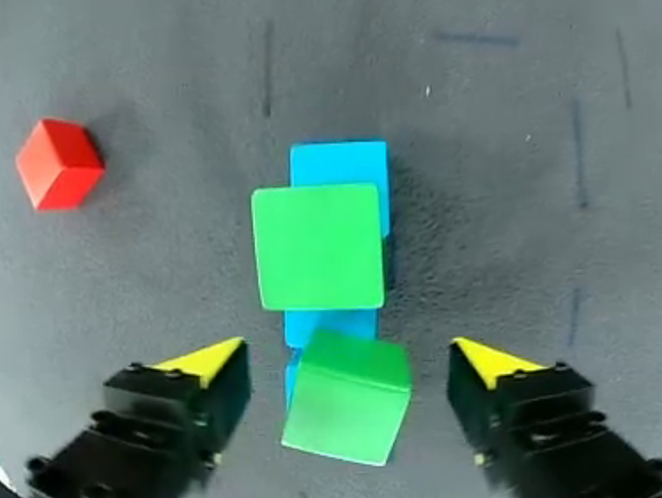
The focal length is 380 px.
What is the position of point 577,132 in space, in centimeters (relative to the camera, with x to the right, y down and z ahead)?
(10.4, -4.7, 12.7)

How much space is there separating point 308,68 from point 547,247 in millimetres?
123

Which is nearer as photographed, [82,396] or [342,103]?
[342,103]

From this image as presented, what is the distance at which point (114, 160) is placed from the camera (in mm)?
154

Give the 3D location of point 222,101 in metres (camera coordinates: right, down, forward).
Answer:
(-0.047, -0.060, 0.144)

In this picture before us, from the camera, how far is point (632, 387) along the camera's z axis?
14.0 centimetres

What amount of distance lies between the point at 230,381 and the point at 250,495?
12.9 cm

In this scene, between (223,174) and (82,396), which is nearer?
(223,174)

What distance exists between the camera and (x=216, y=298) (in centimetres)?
15.7

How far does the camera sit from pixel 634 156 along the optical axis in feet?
0.407

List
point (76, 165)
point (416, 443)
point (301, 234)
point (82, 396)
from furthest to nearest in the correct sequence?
point (82, 396) → point (416, 443) → point (76, 165) → point (301, 234)

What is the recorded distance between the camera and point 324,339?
111 millimetres

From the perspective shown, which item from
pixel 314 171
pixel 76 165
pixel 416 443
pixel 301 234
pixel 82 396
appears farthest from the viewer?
pixel 82 396

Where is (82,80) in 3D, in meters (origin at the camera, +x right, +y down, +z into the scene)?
(-0.135, -0.084, 0.151)

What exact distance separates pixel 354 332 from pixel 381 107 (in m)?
0.084

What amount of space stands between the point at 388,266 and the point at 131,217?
11.8cm

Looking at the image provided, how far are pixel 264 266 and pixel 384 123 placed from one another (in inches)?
3.14

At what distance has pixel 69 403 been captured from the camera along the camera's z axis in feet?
0.605

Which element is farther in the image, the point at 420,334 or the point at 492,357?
the point at 420,334

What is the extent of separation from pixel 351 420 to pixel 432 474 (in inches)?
4.08

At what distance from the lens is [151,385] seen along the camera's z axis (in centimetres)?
7.4

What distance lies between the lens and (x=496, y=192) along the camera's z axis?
13.6cm

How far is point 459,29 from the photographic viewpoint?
0.127 m
